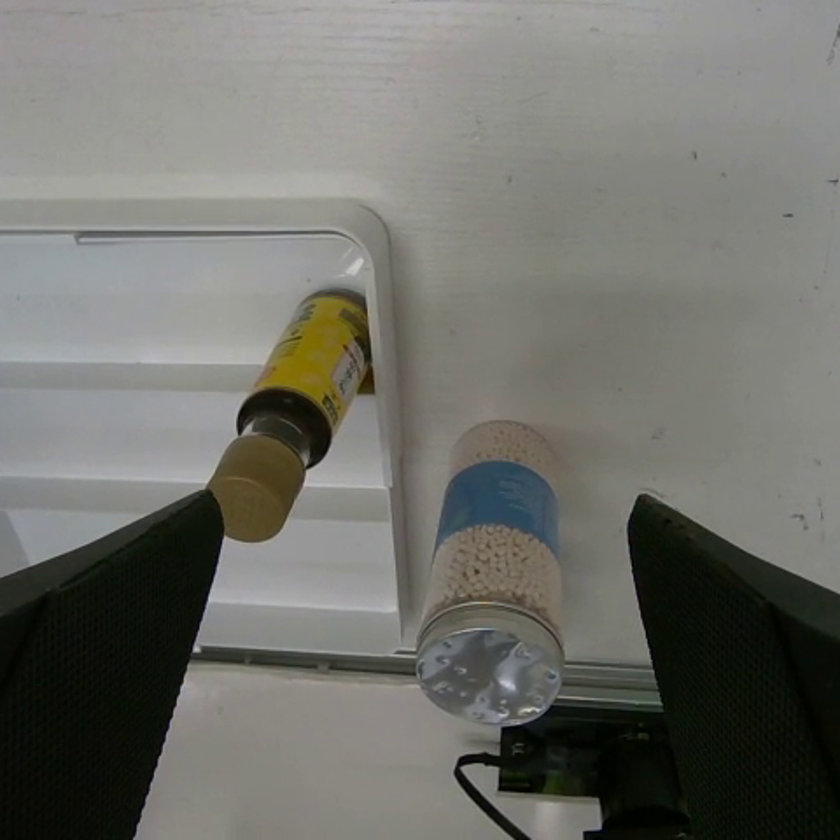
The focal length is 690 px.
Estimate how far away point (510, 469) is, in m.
0.337
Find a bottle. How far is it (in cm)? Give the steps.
Location: (294, 410)
Edge pixels: (250, 392), (333, 435)
Size in pixels = √((333 − 250)² + (435 − 392)²) = 93 px
True size ≈ 3.4 cm
Depth = focal length × true size / size in pixels = 690 × 3.4 / 93 = 25.2 cm
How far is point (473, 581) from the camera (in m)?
0.273
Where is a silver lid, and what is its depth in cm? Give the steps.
Location: (489, 660)
Edge pixels: (419, 656), (560, 671)
Size in pixels = √((560 − 419)² + (671 − 656)²) = 142 px
True size ≈ 5.4 cm
Depth = focal length × true size / size in pixels = 690 × 5.4 / 142 = 26.2 cm
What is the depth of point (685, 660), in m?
0.113
